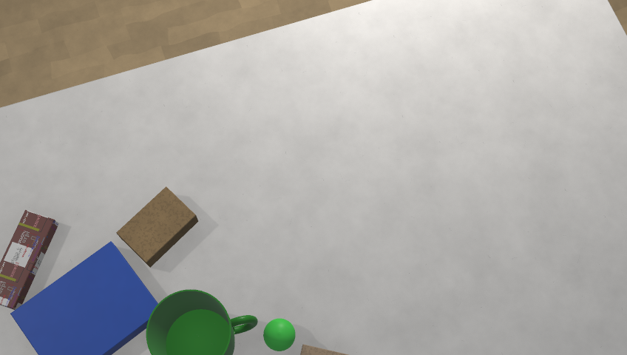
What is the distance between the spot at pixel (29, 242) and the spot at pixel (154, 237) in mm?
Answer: 170
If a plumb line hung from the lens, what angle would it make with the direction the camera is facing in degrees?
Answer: 19
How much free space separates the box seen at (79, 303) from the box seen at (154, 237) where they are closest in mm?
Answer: 12
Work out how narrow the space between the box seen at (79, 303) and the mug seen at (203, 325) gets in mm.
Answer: 14
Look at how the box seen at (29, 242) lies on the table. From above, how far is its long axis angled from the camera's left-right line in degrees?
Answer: 72
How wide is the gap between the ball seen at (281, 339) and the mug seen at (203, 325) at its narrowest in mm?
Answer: 18
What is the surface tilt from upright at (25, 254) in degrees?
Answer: 90
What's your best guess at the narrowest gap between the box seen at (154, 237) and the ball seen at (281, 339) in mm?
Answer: 173
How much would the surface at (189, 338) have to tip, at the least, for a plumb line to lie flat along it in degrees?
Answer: 90
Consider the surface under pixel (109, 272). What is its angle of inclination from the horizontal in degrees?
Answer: 0
